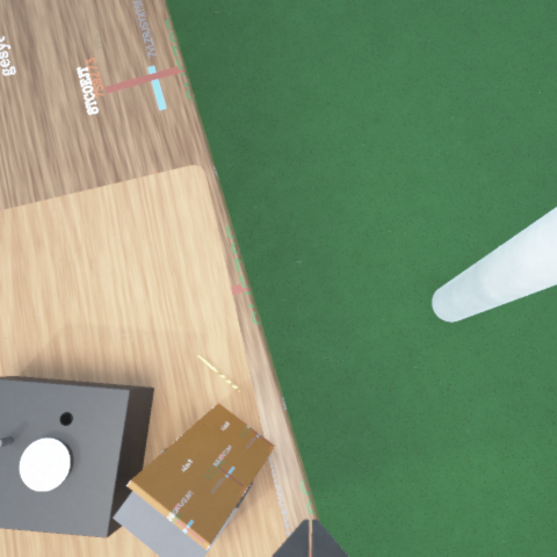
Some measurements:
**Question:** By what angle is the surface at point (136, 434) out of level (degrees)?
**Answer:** about 90 deg

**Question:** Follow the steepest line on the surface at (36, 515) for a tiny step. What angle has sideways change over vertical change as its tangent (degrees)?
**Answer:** about 90 deg

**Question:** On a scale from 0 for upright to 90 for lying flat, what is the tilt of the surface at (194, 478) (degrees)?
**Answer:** about 22 deg

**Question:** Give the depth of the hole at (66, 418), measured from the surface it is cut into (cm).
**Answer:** about 1.7 cm

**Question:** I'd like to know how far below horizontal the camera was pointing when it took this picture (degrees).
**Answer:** about 78 deg

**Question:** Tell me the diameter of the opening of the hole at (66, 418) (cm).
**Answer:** about 1.1 cm

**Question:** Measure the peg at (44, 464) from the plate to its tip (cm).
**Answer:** about 0.6 cm

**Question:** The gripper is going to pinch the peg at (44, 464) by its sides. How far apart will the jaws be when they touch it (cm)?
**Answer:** about 3.9 cm

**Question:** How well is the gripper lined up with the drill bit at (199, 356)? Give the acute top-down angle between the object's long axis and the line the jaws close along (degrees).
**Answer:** about 39 deg

